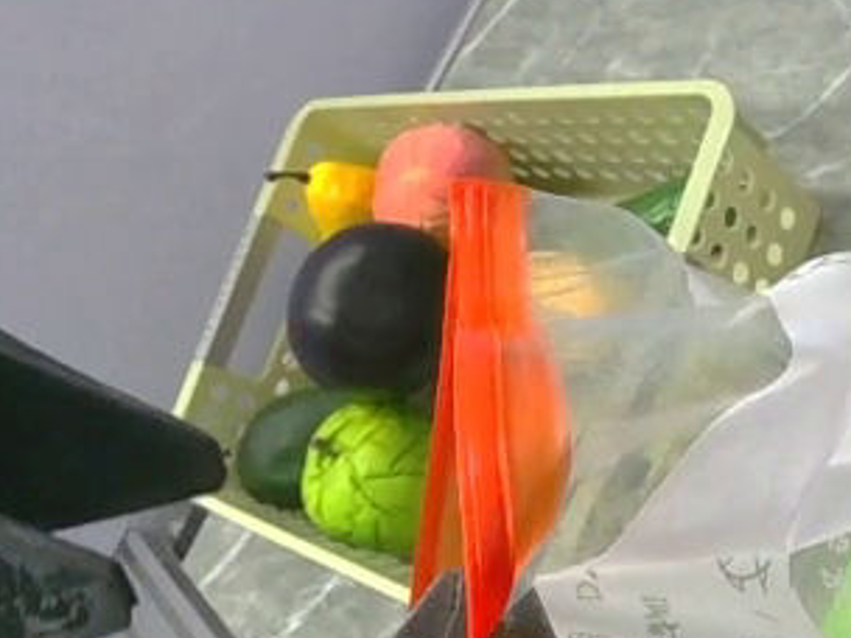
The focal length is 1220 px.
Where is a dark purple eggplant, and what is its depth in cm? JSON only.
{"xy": [365, 300], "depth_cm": 47.7}
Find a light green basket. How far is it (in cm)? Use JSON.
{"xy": [603, 144], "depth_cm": 50.5}
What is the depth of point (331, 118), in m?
0.608
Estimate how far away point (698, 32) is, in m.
0.562
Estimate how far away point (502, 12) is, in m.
0.676
